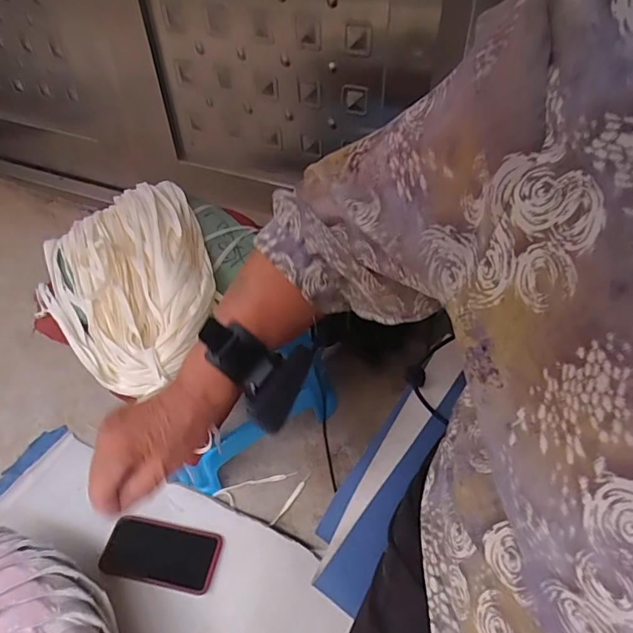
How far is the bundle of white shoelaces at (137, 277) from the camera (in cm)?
61.1
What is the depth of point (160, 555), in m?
0.689
